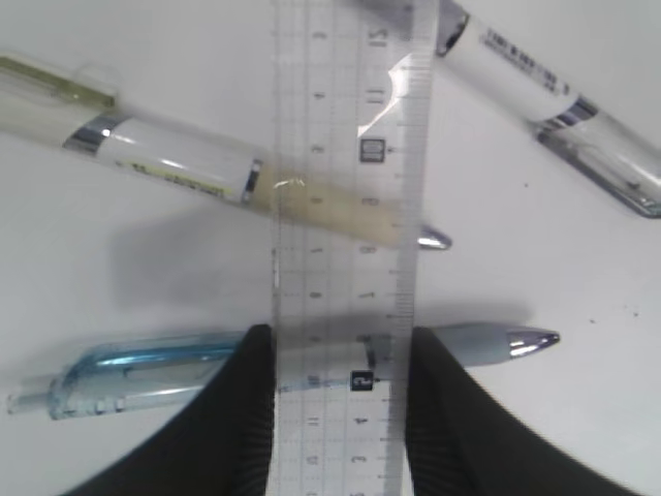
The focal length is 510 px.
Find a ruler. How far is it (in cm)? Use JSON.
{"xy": [352, 57], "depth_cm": 10.6}
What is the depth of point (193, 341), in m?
0.13
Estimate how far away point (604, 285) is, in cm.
14.6
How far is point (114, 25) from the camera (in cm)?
11.0
